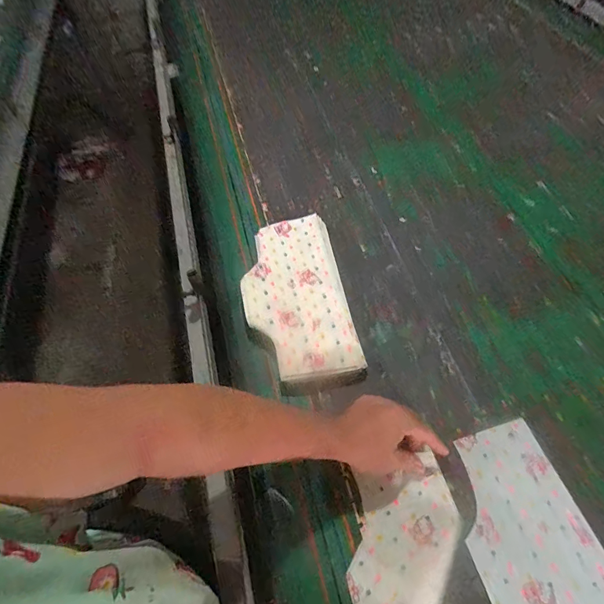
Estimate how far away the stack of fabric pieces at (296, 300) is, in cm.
68.2
